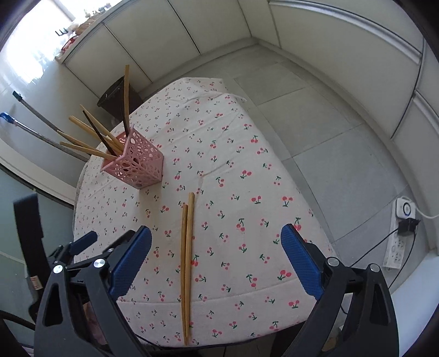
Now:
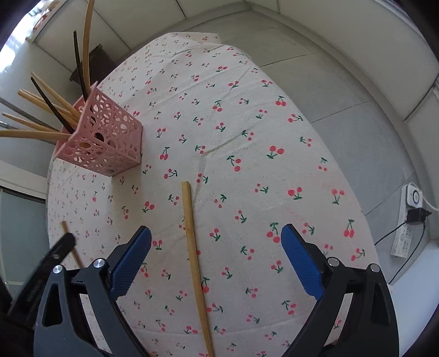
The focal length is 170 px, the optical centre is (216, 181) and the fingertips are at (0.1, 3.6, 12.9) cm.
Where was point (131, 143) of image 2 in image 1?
[155, 167]
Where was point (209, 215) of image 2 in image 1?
[202, 214]
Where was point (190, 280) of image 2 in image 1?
[185, 259]
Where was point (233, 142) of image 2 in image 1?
[220, 168]
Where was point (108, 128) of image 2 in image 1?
[141, 155]
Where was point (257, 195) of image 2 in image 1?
[232, 201]
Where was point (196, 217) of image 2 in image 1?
[195, 215]
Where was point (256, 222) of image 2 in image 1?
[230, 218]
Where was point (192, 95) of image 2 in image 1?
[198, 136]
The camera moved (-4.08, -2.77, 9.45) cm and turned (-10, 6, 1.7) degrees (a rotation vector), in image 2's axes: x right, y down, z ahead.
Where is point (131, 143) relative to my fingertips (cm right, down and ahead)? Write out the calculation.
Match in image 1: (155, 167)
Lens distortion: too large to triangulate
Depth ≈ 19.3 cm
Right of the camera ≈ -10.9 cm
Down from the camera ≈ -4.9 cm
Offset = (right, down, depth) - fingertips = (-10.9, -4.9, 19.3) - (0.1, 3.6, 12.9) = (-11.0, -8.5, 6.4) cm
Would closing now pinch that exact spot? no
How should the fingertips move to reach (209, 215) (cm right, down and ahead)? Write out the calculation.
Match in image 1: (202, 214)
Lens distortion: small
Without the rotation = (202, 214) rotated by (10, -6, -1.7) degrees = (185, 185)
Shift in y = 185 - 215 = -30 px
Pixels from centre = 185 - 181 = 4 px
Depth = (focal length × move down - pixels from centre × move ahead) / shift = (170 × (-2.77) - 4 × 9.45) / (-30) = (-470.9 - 37.8) / (-30) = -508.7 / (-30) = 17.0 cm
Right of the camera = (x - centre x) × depth / focal length = (209 - 216) × 17.0 / 170 = -0.7 cm
Down from the camera = (y - centre y) × depth / focal length = (215 - 181) × 17.0 / 170 = 3.4 cm
Offset = (right, down, depth) - fingertips = (-0.7, 3.4, 17.0) - (0.1, 3.6, 12.9) = (-0.8, -0.2, 4.1) cm
Would closing now pinch that exact spot? no
